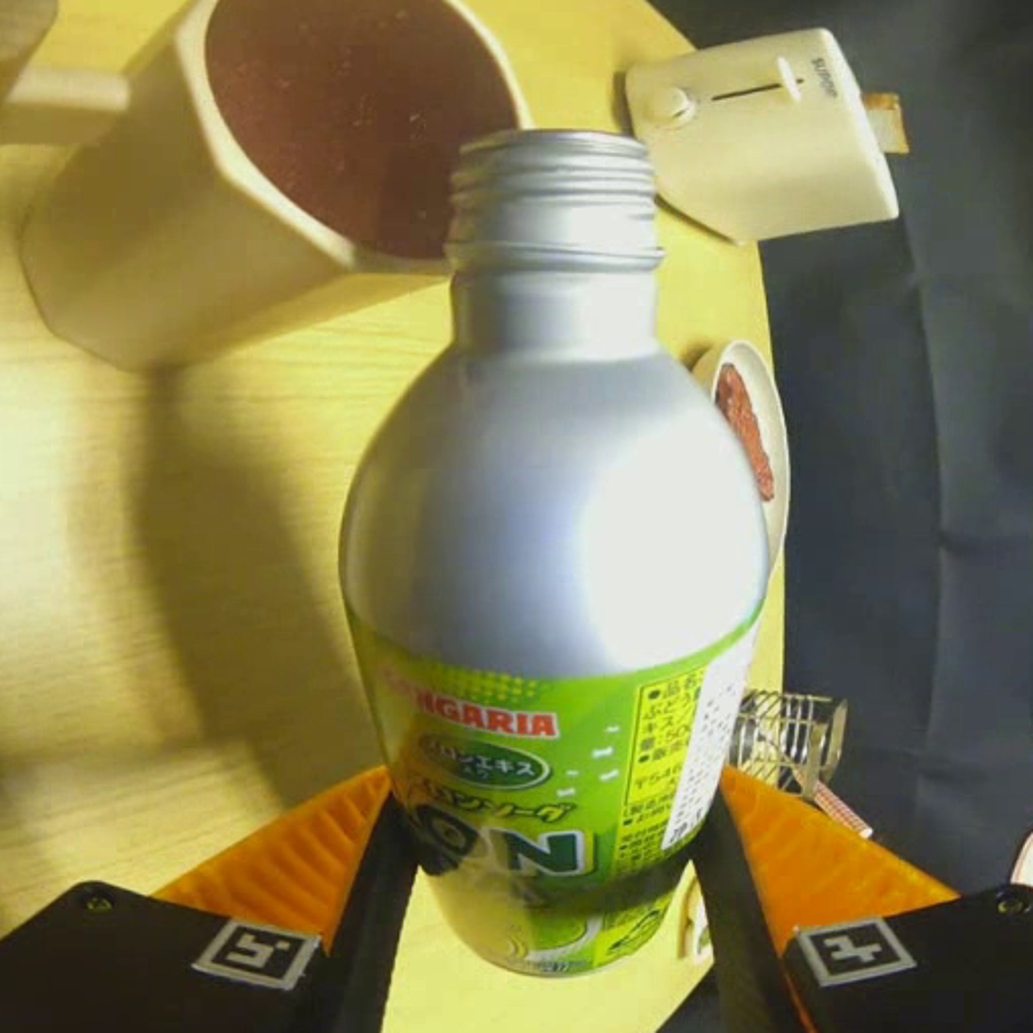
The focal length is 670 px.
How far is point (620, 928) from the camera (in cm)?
11.8
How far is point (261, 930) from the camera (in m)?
0.069
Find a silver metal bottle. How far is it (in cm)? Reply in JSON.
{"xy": [553, 522], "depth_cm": 7.4}
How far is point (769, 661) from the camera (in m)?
0.621
